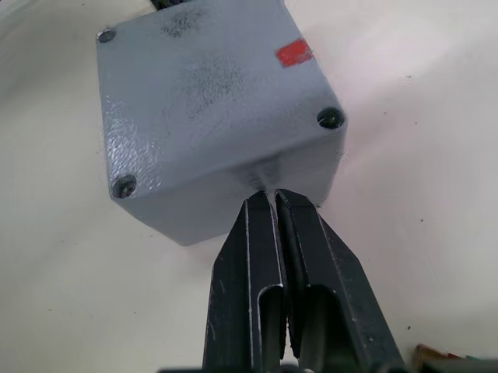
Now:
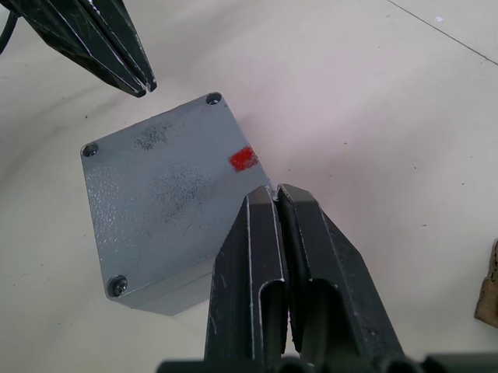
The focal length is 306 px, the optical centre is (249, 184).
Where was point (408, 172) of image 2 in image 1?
out of view
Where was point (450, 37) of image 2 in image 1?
out of view
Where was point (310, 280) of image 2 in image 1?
on the gripper
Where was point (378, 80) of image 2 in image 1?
[483, 11]
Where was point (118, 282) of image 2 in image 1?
moved
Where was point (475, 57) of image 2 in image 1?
out of view
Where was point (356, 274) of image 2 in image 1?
on the gripper
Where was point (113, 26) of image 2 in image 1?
out of view
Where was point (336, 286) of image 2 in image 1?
on the gripper
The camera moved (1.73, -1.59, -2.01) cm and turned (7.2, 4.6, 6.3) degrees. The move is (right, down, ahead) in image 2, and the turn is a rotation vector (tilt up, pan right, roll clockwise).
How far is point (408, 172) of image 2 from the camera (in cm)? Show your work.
Match in image 1: out of view, so can't triangulate
Depth ≈ 17.7 cm
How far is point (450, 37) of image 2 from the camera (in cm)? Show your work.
Match in image 1: out of view, so can't triangulate
Depth ≈ 22.7 cm
